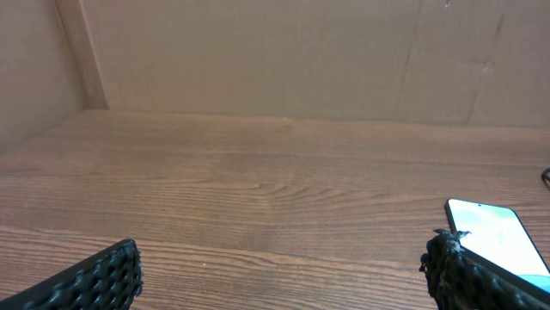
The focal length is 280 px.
Question: How far from the camera would you say the surface at (526,290) is? [inches] Just the number.
Answer: 2.4

Question: Please verify whether the lens is less than 16 inches from the surface at (64,22).
Answer: no

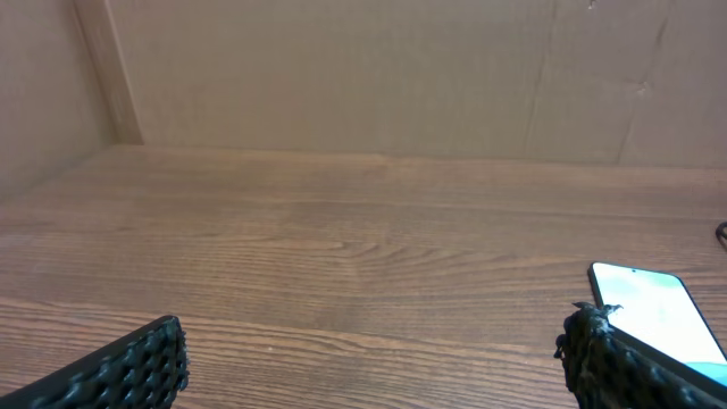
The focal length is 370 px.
Question: How far from the camera would you say the surface at (151,344) is? [inches] Just the number.
Answer: 3.0

Question: Please verify whether the lens is less than 30 inches from the surface at (345,275).
Answer: yes

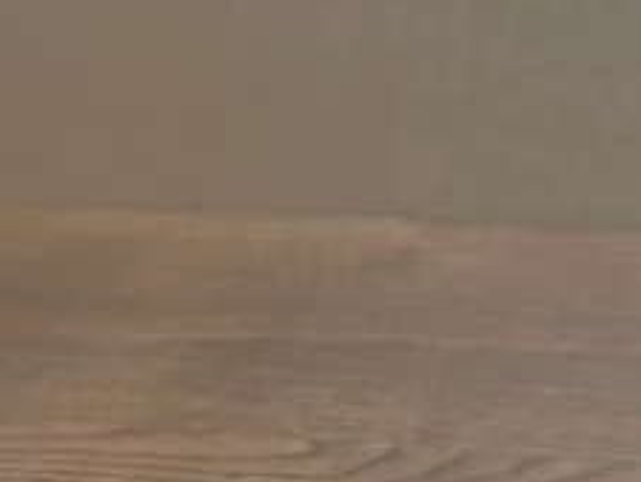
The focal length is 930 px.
Question: How far from the camera would you say the surface at (460,52) is? [inches] Just the number.
Answer: 23.0

Question: Please verify whether the lens is less than 10 inches from the surface at (203,86).
Answer: no

